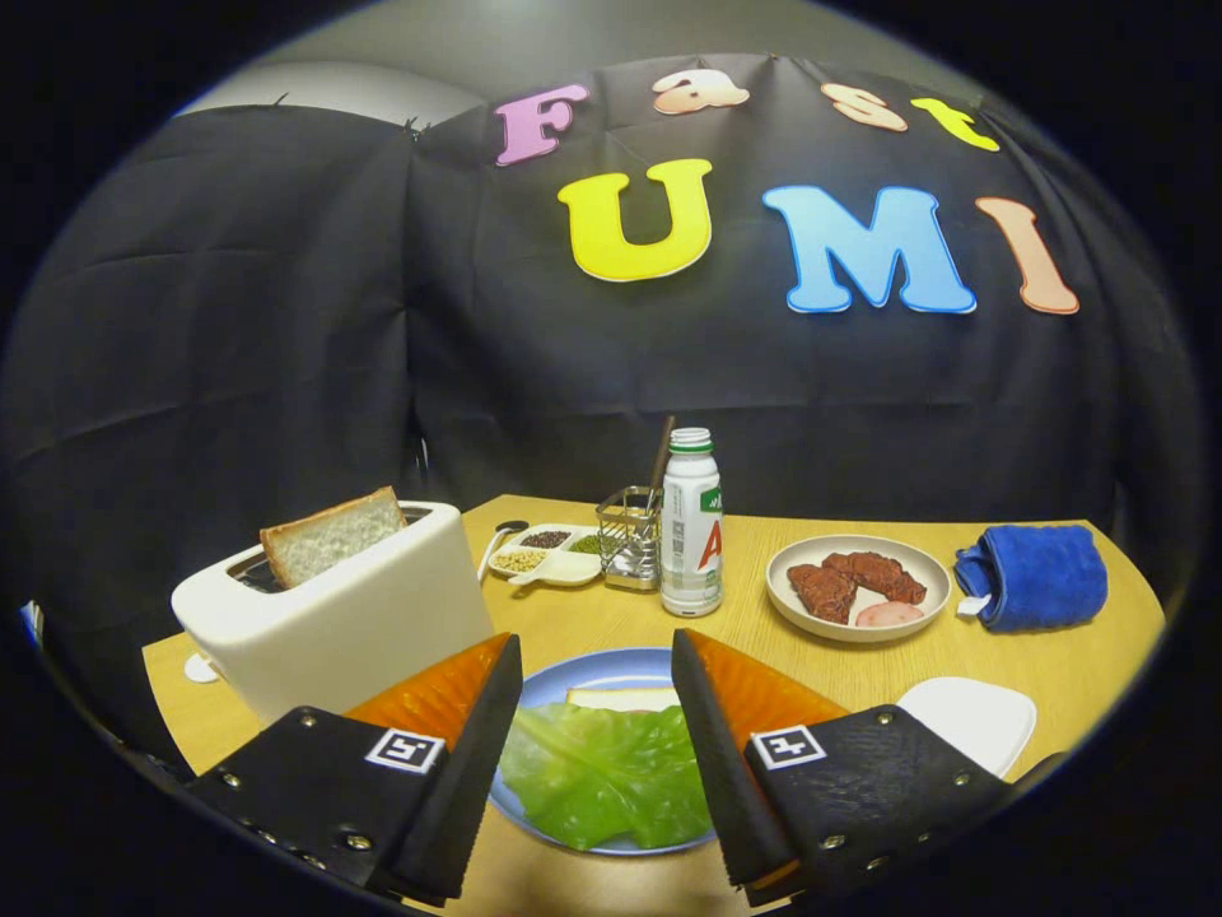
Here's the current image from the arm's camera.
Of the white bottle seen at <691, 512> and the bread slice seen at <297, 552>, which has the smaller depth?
Of the white bottle seen at <691, 512> and the bread slice seen at <297, 552>, the shallower in depth is the bread slice.
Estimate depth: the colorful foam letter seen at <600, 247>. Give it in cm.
The distance from the camera to the colorful foam letter seen at <600, 247> is 72.4 centimetres.
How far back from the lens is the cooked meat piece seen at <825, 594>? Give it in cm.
The image puts the cooked meat piece seen at <825, 594> at a depth of 37.1 centimetres.
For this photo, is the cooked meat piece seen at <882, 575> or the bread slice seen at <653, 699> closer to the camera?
Of the cooked meat piece seen at <882, 575> and the bread slice seen at <653, 699>, the lower depth value goes to the bread slice.
